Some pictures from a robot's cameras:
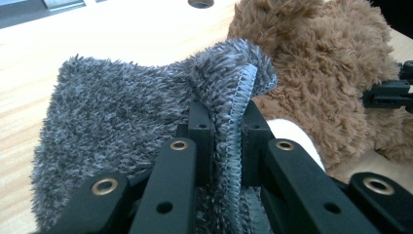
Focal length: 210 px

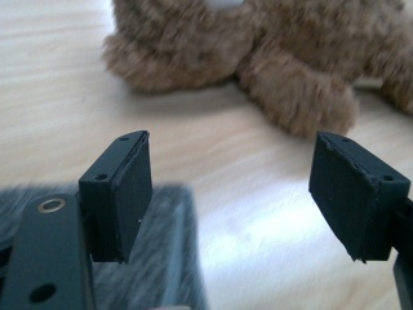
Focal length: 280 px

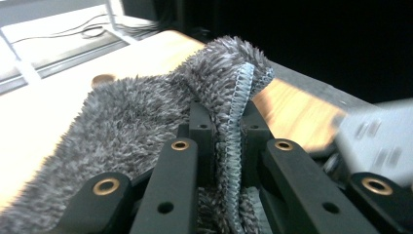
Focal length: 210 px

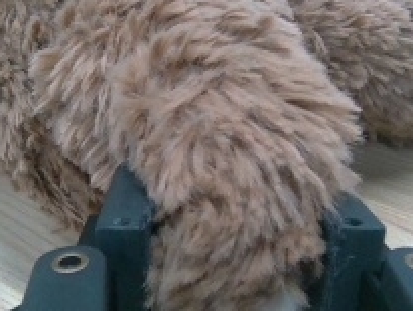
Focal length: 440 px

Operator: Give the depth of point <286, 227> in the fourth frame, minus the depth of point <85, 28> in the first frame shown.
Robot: -250 mm
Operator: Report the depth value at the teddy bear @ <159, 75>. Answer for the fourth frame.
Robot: 88 mm
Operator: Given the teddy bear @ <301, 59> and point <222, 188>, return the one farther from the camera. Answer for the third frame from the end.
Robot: the teddy bear @ <301, 59>
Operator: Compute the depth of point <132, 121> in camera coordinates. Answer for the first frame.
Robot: 123 mm
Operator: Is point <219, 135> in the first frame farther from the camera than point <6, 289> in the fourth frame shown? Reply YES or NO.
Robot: NO
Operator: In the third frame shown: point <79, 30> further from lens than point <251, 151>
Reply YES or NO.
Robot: YES
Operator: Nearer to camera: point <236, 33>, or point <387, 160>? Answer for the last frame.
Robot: point <236, 33>
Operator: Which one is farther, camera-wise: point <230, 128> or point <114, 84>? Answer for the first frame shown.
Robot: point <114, 84>
